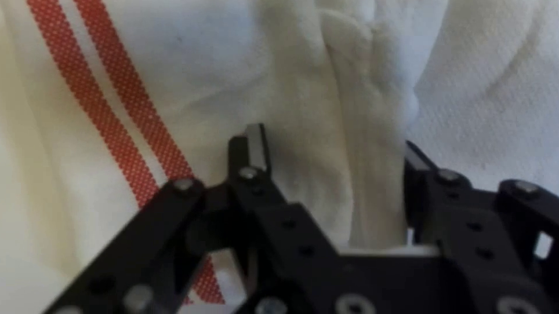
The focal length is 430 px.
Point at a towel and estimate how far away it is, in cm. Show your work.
Location: (203, 23)
Edge pixels: (25, 86), (512, 58)
Size in pixels = √((512 − 25)² + (86 − 58)²) = 488 px
True size ≈ 17.5 cm
Distance = focal length × true size ÷ size in pixels = 430 × 17.5 ÷ 488 = 15.4 cm
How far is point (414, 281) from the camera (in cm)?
8.9
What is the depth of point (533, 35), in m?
0.146
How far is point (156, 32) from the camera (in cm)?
14.7
